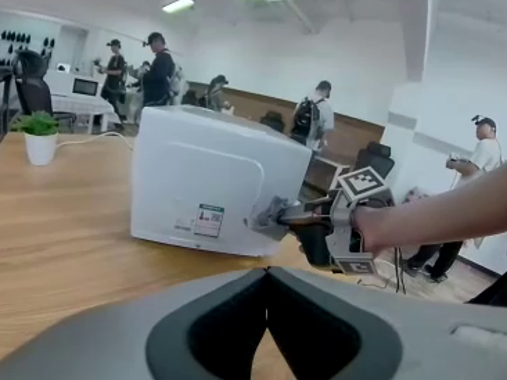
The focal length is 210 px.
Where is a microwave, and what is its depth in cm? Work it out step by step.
Location: (200, 185)
Opposite edges: (131, 165), (297, 199)
Size in the image = sqrt((297 - 131)**2 + (199 - 165)**2) = 169 px
True size ~ 30.7 cm
Depth = focal length * true size / size in the image = 210 * 30.7 / 169 = 38.1 cm
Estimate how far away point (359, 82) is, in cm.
311.5
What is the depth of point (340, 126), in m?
3.291
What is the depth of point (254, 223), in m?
0.385
